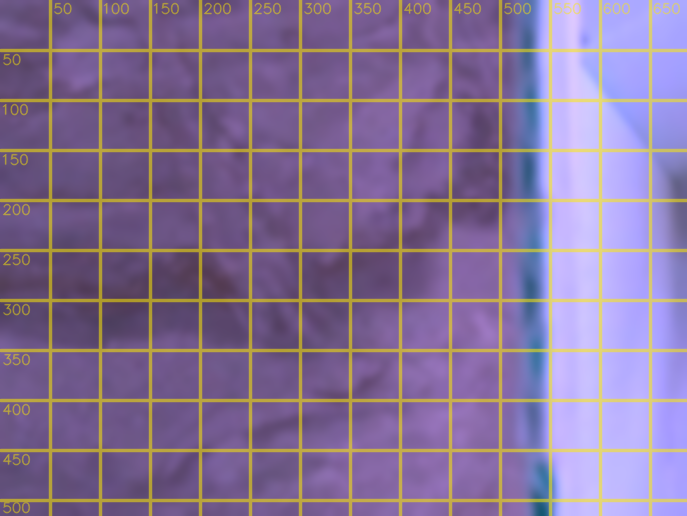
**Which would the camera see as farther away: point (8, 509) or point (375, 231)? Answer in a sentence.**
The farther one is point (375, 231).

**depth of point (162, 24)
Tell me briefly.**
Estimated at 531 millimetres.

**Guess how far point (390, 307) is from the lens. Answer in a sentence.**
That's 500 millimetres.

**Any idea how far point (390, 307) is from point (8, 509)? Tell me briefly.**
~203 millimetres

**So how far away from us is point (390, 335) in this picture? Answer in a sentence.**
The camera is 491 millimetres from point (390, 335).

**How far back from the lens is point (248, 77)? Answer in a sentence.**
It's roughly 541 millimetres from the lens.

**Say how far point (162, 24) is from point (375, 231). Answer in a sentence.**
My estimate is 148 millimetres.

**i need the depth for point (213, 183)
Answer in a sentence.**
It's 489 millimetres away.

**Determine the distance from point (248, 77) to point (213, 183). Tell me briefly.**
~80 millimetres

